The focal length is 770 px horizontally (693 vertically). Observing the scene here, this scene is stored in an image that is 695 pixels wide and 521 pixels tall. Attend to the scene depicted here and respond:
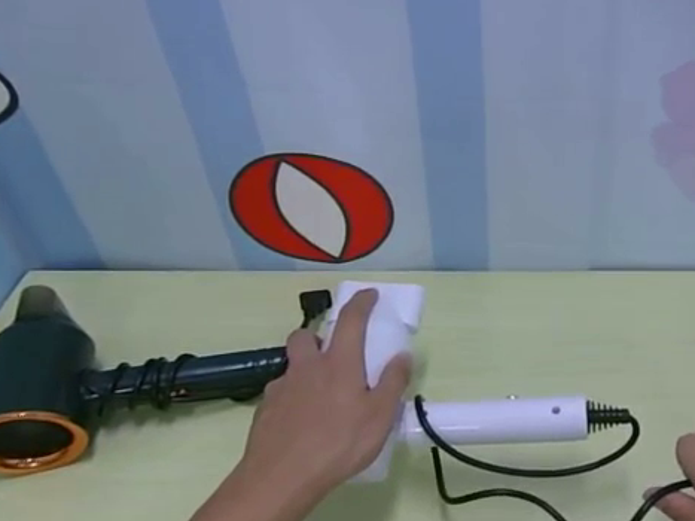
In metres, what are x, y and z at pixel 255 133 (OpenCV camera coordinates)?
(-0.071, -0.114, 0.662)

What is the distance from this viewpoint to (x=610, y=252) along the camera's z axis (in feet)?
2.352

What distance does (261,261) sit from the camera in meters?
0.777

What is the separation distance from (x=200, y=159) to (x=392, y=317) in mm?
241

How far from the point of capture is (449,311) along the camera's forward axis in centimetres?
70.5

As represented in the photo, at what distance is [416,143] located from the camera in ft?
2.125

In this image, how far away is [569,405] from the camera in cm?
50.0

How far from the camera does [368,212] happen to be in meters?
0.710

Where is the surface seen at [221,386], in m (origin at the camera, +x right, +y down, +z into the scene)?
(-0.092, 0.107, 0.646)

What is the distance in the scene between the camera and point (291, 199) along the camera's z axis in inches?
27.98

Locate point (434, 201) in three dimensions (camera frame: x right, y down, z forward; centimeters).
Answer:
(7.6, -5.8, 69.2)

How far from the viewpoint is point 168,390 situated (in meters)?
0.641

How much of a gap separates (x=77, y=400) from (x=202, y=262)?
190mm

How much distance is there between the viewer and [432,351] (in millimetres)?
671

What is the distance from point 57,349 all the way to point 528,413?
14.52 inches
